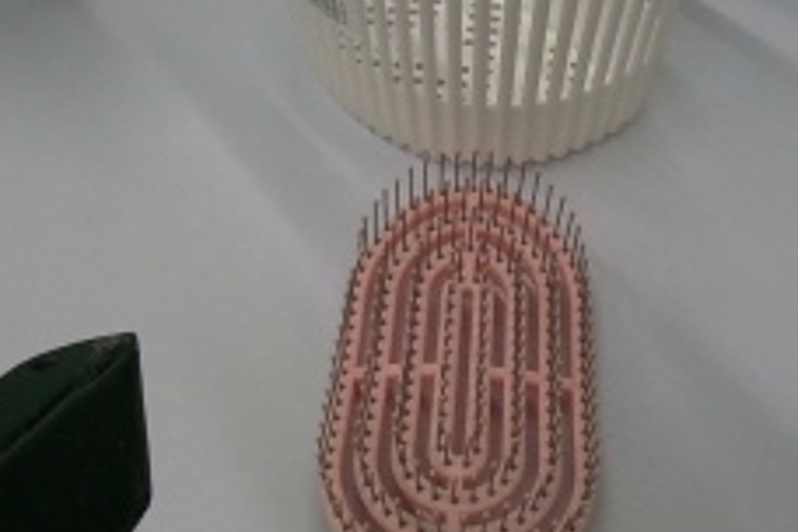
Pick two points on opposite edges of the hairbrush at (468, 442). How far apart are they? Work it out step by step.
Actual span ~ 7.0 cm
Edge pixels: (323, 442), (593, 442)
Span in the image = 593 - 323 = 270 px
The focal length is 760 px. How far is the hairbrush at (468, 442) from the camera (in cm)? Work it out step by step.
Distance = focal length * actual span / span in the image = 760 * 7.0 / 270 = 19.7 cm
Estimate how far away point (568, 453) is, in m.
0.198
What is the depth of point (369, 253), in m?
0.232
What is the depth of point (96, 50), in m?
0.308
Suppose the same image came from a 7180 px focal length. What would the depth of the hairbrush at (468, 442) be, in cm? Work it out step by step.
Distance = focal length * actual span / span in the image = 7180 * 7.0 / 270 = 186.1 cm
